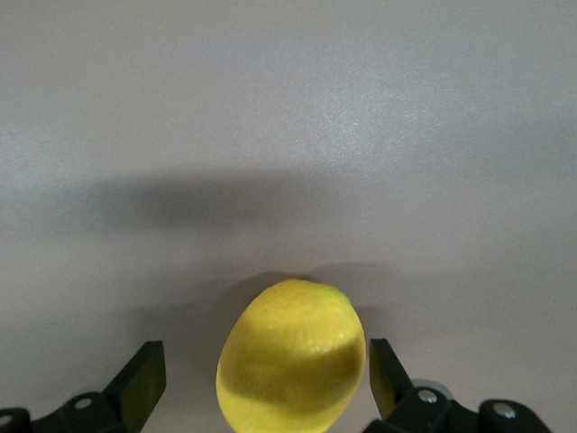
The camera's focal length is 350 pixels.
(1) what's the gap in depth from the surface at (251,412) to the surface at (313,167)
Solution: 38 millimetres behind.
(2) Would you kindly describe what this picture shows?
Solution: A yellow lemon sits between the two black jaws of a gripper, against a plain pale grey surface.
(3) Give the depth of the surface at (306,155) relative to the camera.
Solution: About 178 millimetres.
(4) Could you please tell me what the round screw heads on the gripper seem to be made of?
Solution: Shiny metal
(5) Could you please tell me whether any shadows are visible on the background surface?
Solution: Yes, there are dark shadows on the surface.
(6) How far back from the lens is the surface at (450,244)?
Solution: It's 186 millimetres away.
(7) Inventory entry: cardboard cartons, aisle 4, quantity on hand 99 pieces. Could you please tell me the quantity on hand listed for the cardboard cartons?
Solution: 99 pieces
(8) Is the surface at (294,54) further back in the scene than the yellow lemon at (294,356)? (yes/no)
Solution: Yes.
